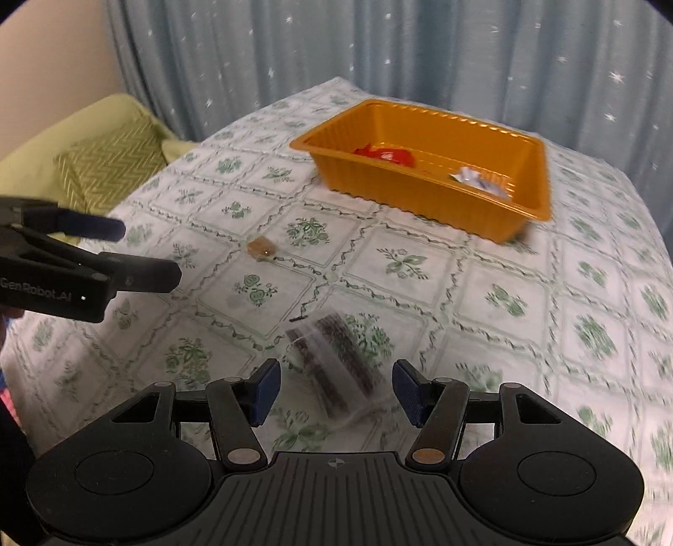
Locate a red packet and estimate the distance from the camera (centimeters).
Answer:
(385, 153), 36.8 centimeters

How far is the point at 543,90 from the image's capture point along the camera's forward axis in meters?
0.49

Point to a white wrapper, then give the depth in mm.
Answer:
(475, 179), 325 mm

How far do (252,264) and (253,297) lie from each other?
0.04 m

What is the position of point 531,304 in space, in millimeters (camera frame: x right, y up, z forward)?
(174, -13, 241)

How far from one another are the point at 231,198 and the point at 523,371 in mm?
365

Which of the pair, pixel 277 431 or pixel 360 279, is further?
pixel 360 279

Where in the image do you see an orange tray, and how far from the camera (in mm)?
(428, 209), 305 mm

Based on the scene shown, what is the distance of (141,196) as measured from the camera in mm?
398

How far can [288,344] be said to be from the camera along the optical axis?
0.755 ft

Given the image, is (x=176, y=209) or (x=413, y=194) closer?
(x=413, y=194)

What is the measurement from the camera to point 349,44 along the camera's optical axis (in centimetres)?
61.3

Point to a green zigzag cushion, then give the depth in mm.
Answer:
[113,167], 817 mm

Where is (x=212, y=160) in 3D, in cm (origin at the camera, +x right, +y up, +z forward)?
(-19.8, 21.0, 45.0)

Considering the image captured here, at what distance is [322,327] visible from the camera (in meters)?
0.21

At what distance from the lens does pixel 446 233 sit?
30.4cm

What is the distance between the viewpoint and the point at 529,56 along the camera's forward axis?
0.43 metres

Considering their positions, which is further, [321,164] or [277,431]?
[321,164]

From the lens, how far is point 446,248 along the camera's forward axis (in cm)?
29.1

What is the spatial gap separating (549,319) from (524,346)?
0.143 feet

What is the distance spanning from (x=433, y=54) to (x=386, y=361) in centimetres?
75.6

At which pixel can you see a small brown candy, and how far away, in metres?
[260, 247], 0.291 metres
